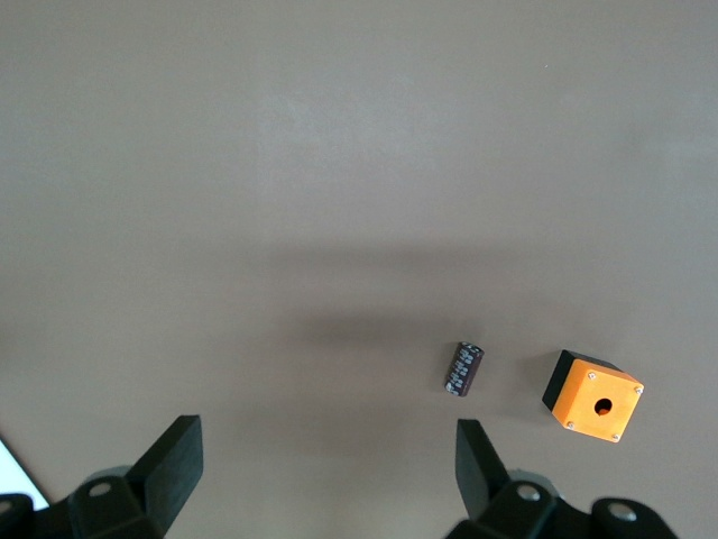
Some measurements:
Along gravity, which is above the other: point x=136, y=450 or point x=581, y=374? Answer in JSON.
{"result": "point x=581, y=374"}

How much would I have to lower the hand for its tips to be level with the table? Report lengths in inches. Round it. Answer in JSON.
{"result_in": 14}

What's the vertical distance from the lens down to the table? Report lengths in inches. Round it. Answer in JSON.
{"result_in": 20}

